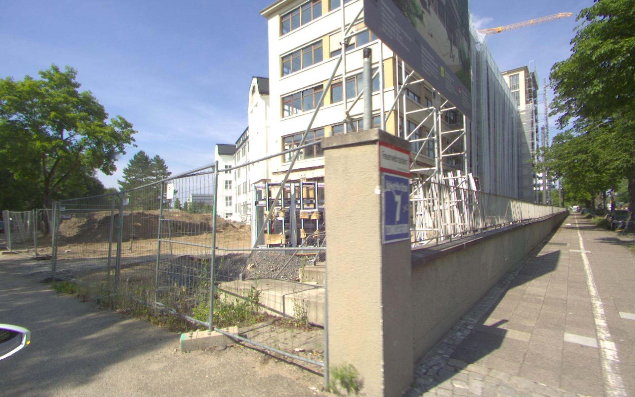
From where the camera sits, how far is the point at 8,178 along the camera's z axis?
29.9 metres

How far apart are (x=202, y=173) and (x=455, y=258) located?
334 cm

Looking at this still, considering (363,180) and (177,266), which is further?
(177,266)

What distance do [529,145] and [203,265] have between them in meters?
76.8

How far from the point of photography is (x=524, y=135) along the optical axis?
6380 centimetres

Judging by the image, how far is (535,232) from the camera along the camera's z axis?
12.1 m

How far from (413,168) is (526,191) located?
239ft

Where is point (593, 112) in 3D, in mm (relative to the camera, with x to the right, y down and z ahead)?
(10275, -3290, 12112)

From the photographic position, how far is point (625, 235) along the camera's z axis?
61.0 feet

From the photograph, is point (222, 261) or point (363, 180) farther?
point (222, 261)

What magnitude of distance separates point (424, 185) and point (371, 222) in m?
1.56

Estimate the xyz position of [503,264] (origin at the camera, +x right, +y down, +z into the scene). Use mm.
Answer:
(3832, 1196, 6698)

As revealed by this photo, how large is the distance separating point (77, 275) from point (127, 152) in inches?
735

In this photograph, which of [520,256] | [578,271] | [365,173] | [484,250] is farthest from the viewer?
[520,256]

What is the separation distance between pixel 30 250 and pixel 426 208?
62.9 feet

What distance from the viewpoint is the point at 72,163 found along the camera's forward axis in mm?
23110

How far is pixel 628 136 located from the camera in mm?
16295

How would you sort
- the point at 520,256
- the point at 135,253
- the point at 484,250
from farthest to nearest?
the point at 135,253, the point at 520,256, the point at 484,250

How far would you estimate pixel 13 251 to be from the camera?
15.3 m

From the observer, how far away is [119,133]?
2419 centimetres

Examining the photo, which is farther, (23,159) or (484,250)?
(23,159)

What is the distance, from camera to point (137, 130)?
24836 mm

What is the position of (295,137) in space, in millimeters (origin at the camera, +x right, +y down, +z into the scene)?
(-2182, -6362, 31797)
